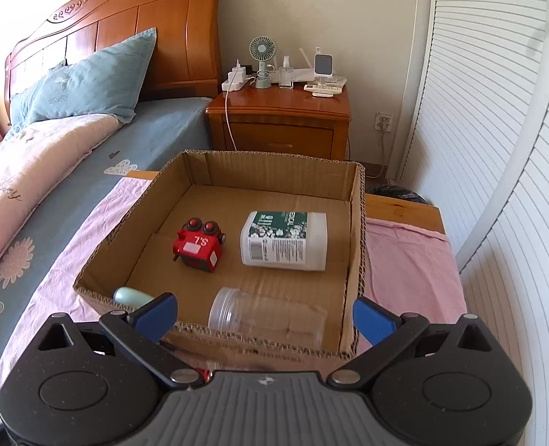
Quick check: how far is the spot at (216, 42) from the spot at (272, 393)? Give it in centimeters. about 112.9 centimetres
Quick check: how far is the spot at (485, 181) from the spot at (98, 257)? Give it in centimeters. about 75.7 centimetres
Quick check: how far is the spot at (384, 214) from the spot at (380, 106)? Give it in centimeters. about 95.3 centimetres
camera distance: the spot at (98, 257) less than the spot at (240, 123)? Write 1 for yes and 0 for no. 1
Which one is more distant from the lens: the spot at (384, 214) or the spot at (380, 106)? the spot at (380, 106)
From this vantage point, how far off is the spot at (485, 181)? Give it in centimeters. about 51.3 centimetres
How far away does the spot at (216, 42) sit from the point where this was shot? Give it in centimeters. about 87.6 centimetres
